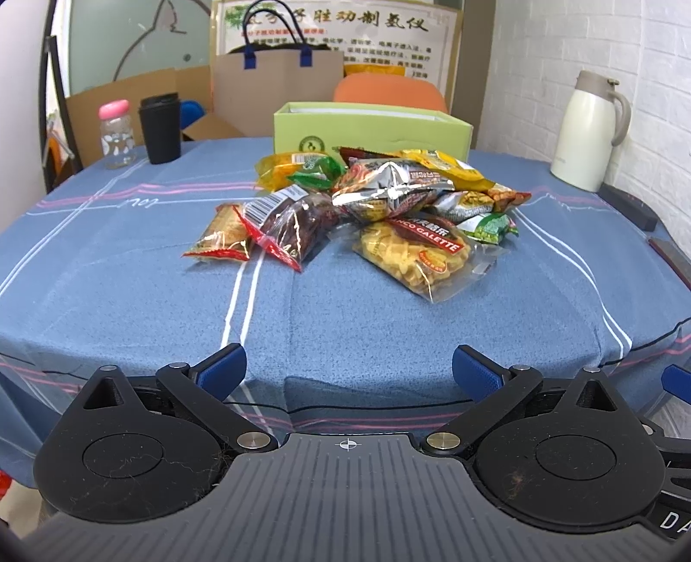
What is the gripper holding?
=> Nothing
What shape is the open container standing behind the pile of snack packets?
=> It is a long rectangular box.
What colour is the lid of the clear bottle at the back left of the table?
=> The lid of the clear bottle is pink.
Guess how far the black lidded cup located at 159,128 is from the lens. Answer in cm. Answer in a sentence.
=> The black lidded cup located at 159,128 is at a depth of 45.8 cm.
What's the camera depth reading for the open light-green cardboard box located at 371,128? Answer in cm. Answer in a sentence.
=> The picture puts the open light-green cardboard box located at 371,128 at a depth of 41.2 cm.
